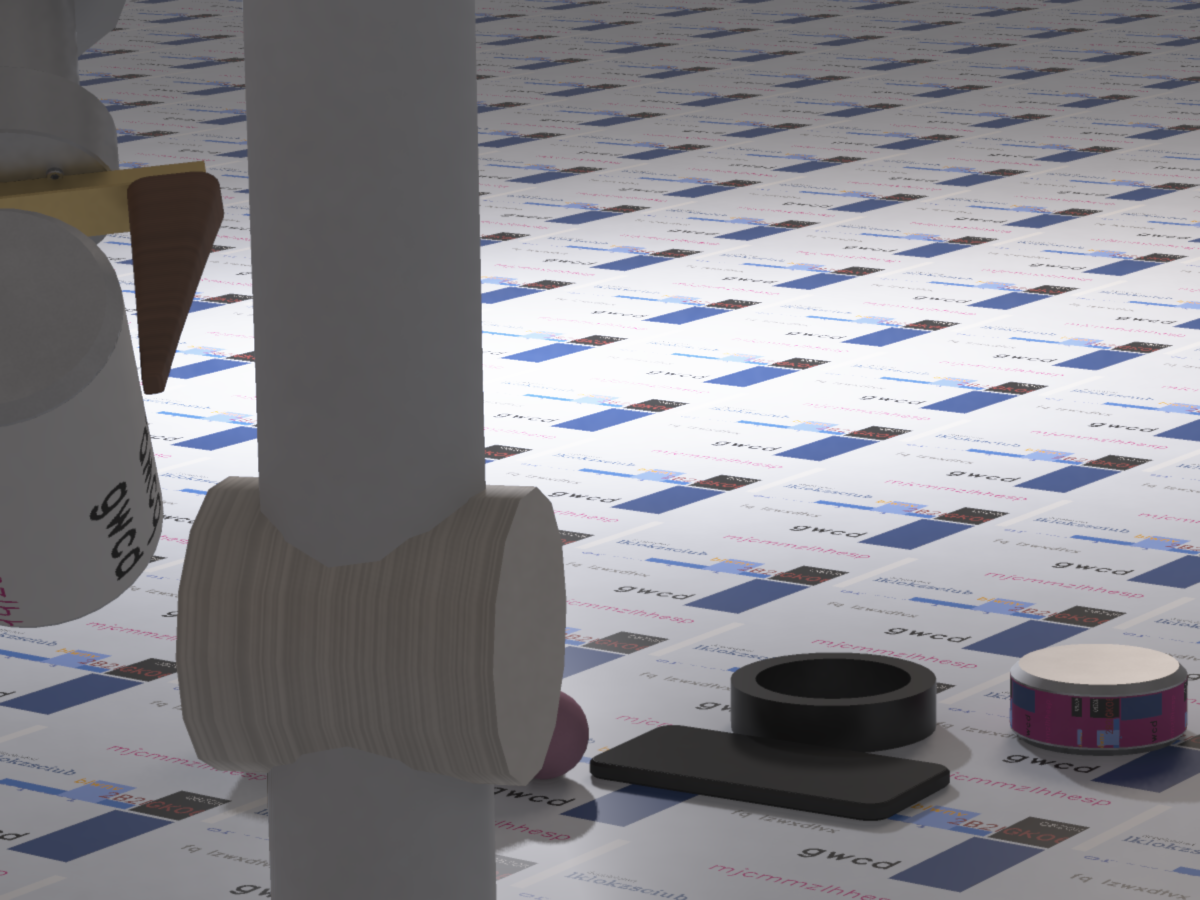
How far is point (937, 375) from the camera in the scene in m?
2.95

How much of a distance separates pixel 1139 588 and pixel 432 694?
894 millimetres

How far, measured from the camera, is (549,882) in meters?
1.84

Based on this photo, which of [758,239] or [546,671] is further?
[758,239]

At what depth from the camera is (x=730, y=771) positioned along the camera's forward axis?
1.97m

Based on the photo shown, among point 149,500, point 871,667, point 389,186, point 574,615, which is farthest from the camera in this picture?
point 574,615

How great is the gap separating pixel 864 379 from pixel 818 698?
852 mm

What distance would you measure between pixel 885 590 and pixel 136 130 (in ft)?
6.88

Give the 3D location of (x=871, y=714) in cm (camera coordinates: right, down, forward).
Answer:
(12.9, 12.6, 202.2)

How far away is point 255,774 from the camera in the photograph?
2.01 m

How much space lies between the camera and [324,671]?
1.52 meters

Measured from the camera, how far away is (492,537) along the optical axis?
152.1cm

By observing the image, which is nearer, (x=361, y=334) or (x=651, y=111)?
(x=361, y=334)

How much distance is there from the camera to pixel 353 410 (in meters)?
1.51

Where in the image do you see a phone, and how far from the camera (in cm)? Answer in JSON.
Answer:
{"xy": [771, 772], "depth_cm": 196.6}

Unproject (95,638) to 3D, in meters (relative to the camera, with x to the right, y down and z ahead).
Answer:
(-0.270, 0.101, 2.267)

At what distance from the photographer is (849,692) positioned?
2.11 metres

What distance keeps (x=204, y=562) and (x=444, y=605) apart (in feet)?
0.30
